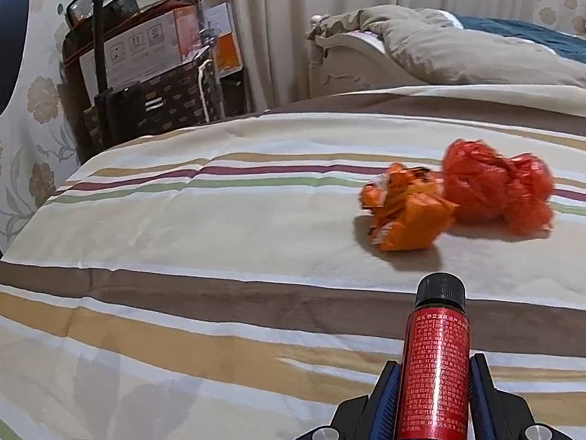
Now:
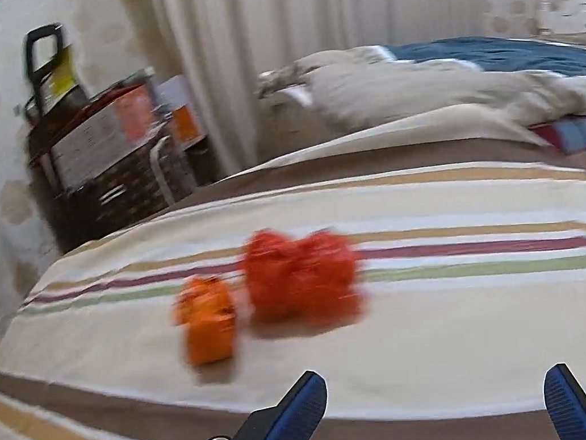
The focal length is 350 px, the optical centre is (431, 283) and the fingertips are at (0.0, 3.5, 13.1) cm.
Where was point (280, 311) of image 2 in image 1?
[485, 214]
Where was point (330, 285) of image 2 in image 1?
[535, 201]
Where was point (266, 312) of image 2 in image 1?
[472, 212]
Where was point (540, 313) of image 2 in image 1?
out of view
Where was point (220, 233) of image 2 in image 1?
[359, 140]
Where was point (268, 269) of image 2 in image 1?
[488, 173]
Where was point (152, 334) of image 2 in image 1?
[300, 220]
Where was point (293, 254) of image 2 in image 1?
[509, 167]
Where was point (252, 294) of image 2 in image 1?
[467, 192]
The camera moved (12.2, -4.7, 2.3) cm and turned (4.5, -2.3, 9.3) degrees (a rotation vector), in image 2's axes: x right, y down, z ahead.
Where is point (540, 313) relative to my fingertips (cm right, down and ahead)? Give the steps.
Same point in image 1: out of view, so can't triangulate
Depth ~ 18.5 cm
Right of the camera ~ 6.0 cm
Down from the camera ~ 1.6 cm
From the fingertips = (right, down, depth) - fingertips = (6.0, 1.6, 18.5) - (0.0, 3.5, 13.1) = (6.0, -1.9, 5.4) cm
Would the fingertips close on that exact spot? no
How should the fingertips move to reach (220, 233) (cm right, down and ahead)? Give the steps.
Same point in image 1: (359, 140)
Lens distortion: too large to triangulate
Depth ~ 27.8 cm
Right of the camera ~ -19.5 cm
Down from the camera ~ -4.7 cm
From the fingertips = (right, down, depth) - fingertips = (-19.5, -4.7, 27.8) - (0.0, 3.5, 13.1) = (-19.5, -8.2, 14.7) cm
Would the fingertips close on that exact spot? no
